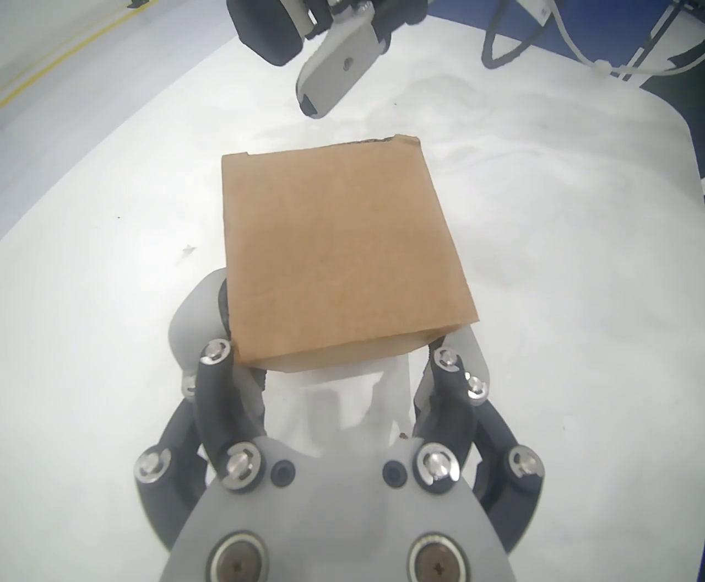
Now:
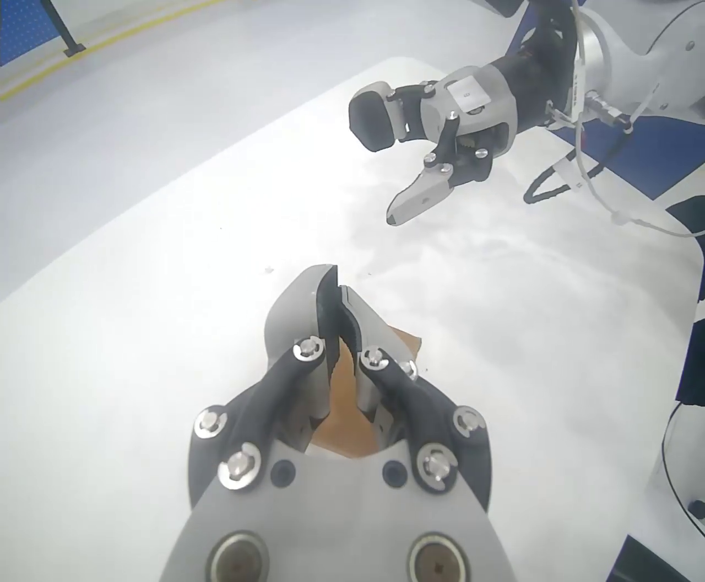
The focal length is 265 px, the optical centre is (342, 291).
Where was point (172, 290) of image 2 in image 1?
[66, 310]
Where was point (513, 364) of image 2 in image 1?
[525, 282]
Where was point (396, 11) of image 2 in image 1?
out of view
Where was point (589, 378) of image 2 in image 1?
[617, 276]
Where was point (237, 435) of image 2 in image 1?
on the gripper
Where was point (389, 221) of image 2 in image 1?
[305, 109]
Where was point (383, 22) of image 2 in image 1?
hidden
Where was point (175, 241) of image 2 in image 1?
[62, 250]
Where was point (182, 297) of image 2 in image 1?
[79, 316]
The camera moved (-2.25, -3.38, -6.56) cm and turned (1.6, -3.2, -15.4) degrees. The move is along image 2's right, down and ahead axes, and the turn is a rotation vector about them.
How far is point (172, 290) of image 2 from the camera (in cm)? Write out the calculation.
Same point in image 1: (66, 310)
Lens distortion: too large to triangulate
Depth by eye ≈ 26.5 cm
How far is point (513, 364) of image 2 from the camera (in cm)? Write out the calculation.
Same point in image 1: (525, 282)
Lens distortion: small
With the camera's turn undone = (525, 282) rotated by (-1.6, 3.2, 15.4) degrees = (543, 342)
Disparity in x = 543 - 513 = 30 px
Pixels from centre = 543 - 342 = 201 px
Depth = (focal length · move right - pixels from centre · move ahead) / disparity = (265 · (-2.25) - 201 · (-6.56)) / 30 = (-596.25 - (-1318.56)) / 30 = 722.31 / 30 = 24.1 cm
